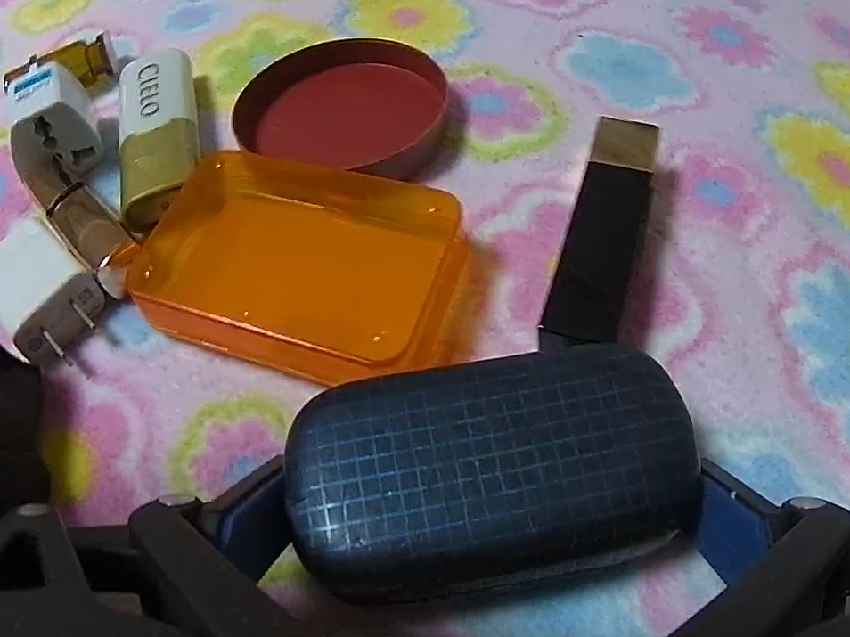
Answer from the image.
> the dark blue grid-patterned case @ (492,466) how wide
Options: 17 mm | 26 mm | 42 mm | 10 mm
42 mm
